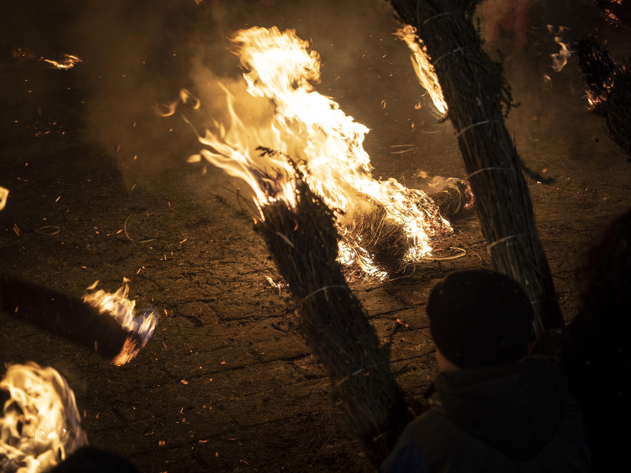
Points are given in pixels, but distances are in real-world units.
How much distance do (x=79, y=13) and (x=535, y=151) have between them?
881 centimetres

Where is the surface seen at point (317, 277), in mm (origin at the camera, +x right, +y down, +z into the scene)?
(9, 246, 2258)

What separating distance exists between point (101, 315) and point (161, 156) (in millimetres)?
3176

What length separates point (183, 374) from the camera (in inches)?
159

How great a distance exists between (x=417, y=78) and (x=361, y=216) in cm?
358

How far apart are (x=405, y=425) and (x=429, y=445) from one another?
99 cm

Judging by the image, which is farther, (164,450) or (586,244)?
(164,450)

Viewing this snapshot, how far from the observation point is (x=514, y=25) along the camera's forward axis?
264 inches

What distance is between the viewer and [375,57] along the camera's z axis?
23.5ft

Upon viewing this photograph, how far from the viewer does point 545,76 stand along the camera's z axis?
6.44 meters

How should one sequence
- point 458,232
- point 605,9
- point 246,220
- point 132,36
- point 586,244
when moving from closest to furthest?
point 586,244 → point 246,220 → point 458,232 → point 605,9 → point 132,36

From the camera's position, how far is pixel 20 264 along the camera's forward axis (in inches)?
178

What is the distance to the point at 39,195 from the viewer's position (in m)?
5.09

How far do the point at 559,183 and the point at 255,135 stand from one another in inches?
173

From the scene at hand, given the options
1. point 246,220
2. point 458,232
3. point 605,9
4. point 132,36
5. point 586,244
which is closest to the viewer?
point 586,244

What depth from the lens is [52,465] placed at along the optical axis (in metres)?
3.45

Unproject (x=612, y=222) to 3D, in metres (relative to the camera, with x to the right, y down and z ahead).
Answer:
(1.46, -0.07, 1.85)

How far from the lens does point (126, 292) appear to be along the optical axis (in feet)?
14.4

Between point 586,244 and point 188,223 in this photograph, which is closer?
point 586,244

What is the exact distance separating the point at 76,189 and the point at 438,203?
4.87 metres

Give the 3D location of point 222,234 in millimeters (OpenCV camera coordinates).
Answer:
(-1188, -22, 4777)

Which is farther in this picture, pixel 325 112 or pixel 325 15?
pixel 325 15

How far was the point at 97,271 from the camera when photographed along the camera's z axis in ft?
14.7
